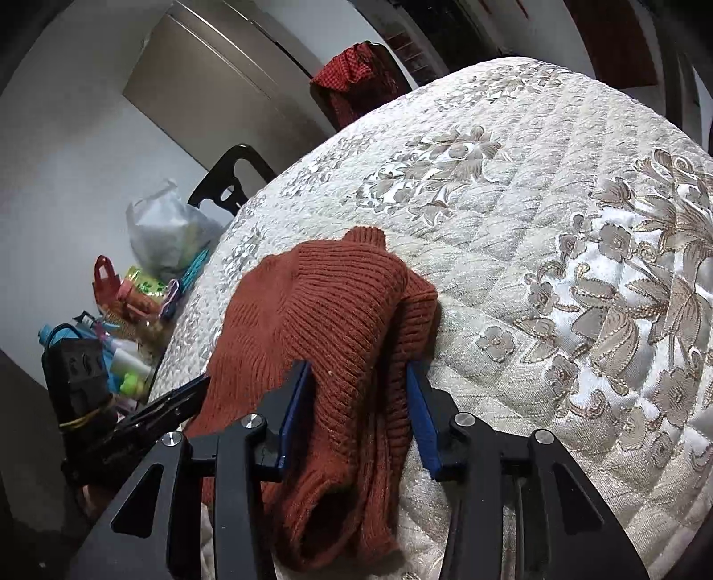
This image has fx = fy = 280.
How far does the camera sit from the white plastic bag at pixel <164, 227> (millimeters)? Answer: 777 mm
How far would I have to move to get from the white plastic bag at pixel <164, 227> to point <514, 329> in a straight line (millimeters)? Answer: 1034 mm
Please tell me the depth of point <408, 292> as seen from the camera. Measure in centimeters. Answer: 12.9 cm
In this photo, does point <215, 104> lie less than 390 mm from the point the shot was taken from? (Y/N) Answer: N
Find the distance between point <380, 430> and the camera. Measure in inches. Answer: 4.0 in
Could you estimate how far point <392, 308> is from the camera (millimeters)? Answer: 116 mm
